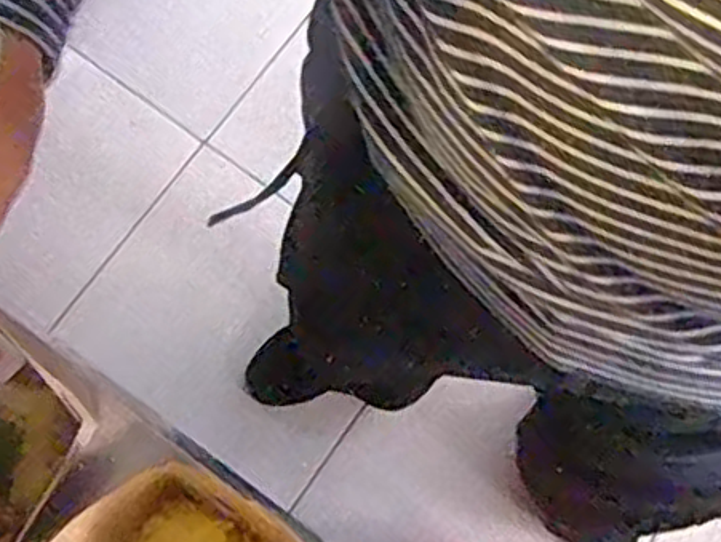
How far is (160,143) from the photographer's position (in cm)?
133.8

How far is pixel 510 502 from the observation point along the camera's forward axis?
130.5 cm

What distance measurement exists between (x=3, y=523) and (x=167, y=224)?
0.990m

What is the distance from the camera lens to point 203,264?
1.368m

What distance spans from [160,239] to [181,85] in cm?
22.2

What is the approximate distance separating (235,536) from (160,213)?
989mm

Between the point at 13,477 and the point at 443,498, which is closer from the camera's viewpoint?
the point at 13,477

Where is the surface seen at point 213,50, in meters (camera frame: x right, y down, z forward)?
(-0.213, -0.317, 1.347)

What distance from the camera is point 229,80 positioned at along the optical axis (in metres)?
1.372

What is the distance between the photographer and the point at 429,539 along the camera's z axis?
4.224 ft

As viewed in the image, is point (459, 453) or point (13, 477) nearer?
point (13, 477)

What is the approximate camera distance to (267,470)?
1.301m

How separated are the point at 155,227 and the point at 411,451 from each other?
0.470 m

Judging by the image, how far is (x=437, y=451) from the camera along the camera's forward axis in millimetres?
1305

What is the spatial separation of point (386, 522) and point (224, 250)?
436 mm

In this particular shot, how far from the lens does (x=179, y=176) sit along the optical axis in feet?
4.458

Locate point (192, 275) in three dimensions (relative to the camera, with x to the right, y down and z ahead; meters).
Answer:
(-0.244, 0.007, 1.363)

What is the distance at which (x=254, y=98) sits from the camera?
1.392m

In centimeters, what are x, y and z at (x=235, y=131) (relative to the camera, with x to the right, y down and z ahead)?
(-18.5, -20.5, 138.9)

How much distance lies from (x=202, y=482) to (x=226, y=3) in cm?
103.1
